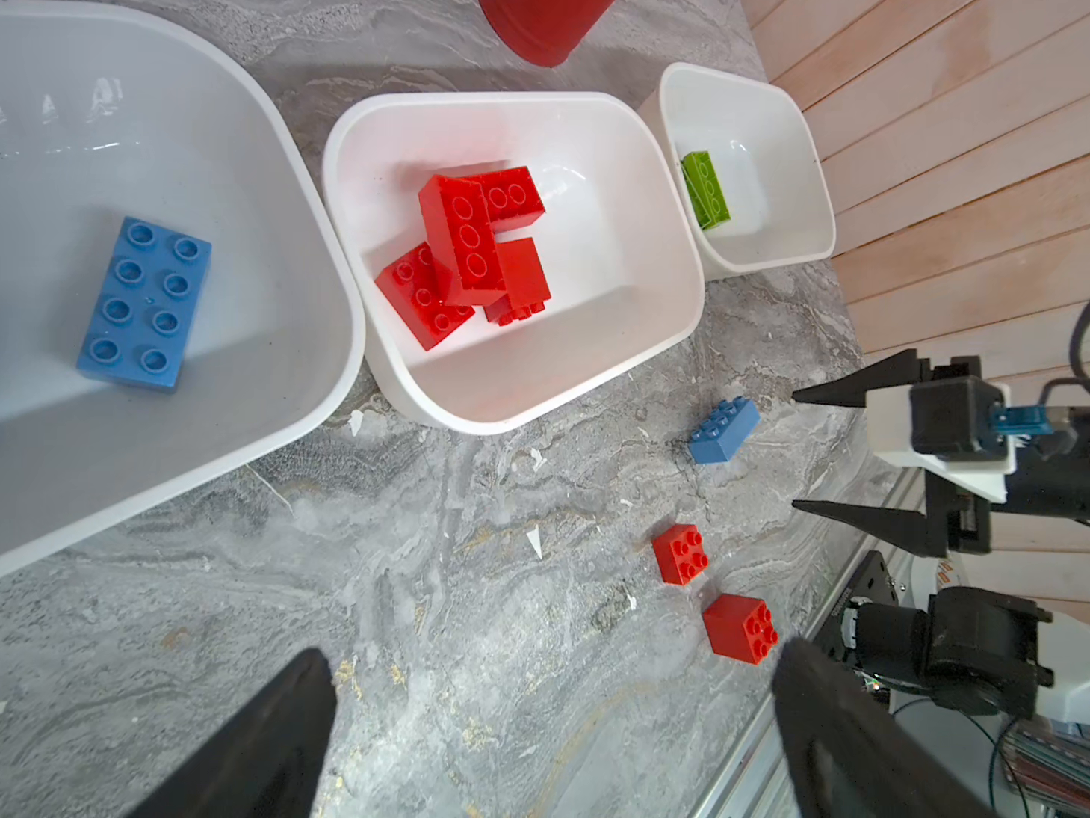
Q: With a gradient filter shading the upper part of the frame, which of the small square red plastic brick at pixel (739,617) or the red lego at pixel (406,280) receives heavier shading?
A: the red lego
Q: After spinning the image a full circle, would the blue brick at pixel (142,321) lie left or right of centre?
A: left
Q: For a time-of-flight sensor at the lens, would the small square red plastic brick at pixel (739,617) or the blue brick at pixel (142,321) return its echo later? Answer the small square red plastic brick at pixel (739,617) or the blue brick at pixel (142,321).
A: the small square red plastic brick
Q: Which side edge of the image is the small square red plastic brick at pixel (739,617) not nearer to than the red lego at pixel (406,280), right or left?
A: left
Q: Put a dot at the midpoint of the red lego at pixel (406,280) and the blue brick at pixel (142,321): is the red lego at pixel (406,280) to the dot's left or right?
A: right
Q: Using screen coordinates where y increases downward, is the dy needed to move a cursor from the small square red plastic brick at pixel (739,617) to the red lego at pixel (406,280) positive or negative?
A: negative
